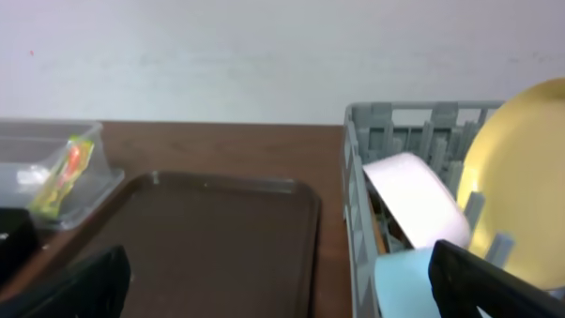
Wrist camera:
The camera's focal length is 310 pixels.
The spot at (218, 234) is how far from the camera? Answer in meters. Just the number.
0.378
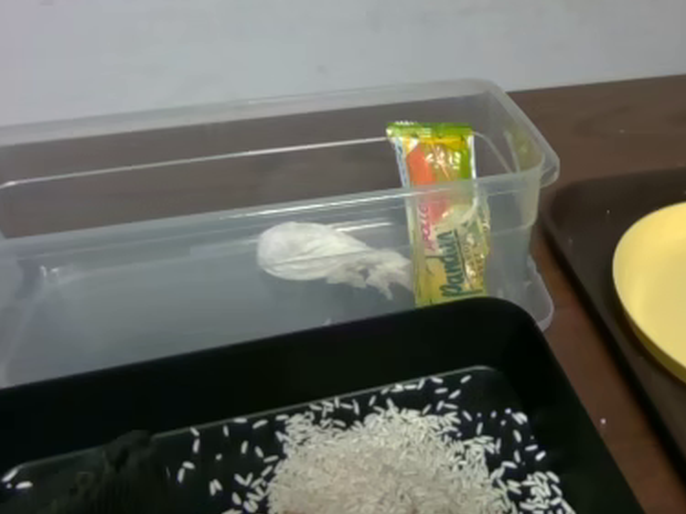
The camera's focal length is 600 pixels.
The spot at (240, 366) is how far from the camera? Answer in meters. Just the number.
0.284
